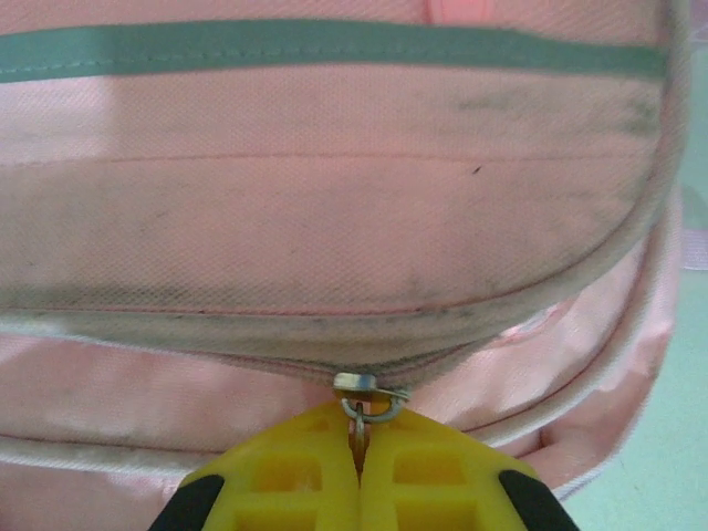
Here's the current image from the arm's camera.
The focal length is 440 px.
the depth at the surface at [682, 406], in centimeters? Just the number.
23.0
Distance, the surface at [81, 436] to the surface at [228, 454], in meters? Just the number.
0.050
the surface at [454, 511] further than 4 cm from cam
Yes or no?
yes
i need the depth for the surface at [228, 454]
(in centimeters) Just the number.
7.0
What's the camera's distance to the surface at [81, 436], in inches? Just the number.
3.8
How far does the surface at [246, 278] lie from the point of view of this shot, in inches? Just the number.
3.6
